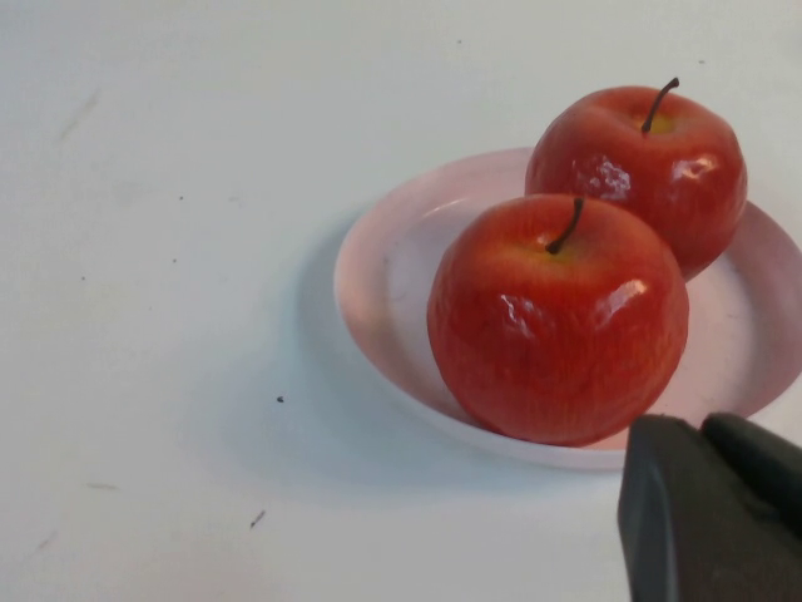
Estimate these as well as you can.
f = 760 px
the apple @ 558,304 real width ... 7.9 centimetres.
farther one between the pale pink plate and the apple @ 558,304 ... The pale pink plate.
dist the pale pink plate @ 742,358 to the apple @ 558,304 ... 11.7 centimetres.
